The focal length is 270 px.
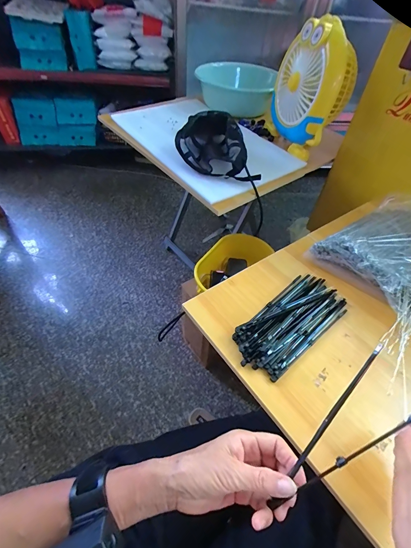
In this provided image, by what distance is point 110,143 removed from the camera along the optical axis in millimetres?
1507

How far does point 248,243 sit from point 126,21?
1.197m

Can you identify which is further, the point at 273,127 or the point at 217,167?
the point at 273,127

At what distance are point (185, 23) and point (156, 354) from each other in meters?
1.314

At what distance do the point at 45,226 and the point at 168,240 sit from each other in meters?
0.580

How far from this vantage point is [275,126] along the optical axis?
80.4 cm

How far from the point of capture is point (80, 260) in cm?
115.6

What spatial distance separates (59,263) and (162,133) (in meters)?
0.689

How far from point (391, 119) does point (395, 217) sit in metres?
0.277

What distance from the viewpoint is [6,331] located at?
36.18 inches

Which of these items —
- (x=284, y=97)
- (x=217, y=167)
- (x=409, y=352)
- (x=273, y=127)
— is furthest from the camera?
(x=273, y=127)

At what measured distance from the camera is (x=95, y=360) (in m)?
0.876

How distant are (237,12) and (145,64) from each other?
0.485 m

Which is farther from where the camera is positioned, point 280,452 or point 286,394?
point 286,394

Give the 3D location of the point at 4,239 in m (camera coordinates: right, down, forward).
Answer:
(-0.880, -0.149, 1.189)

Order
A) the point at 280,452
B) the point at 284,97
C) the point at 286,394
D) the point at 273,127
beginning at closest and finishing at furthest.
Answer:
the point at 280,452 < the point at 286,394 < the point at 284,97 < the point at 273,127

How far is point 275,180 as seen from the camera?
672mm

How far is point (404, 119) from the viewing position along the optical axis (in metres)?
0.585

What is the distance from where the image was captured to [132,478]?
26.9 centimetres

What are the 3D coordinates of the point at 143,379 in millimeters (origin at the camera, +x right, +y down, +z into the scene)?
(-196, 336, 848)

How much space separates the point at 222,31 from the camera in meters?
1.286

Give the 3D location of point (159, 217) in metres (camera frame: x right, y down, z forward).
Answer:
(-0.238, -0.284, 1.388)

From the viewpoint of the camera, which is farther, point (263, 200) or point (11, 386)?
point (263, 200)
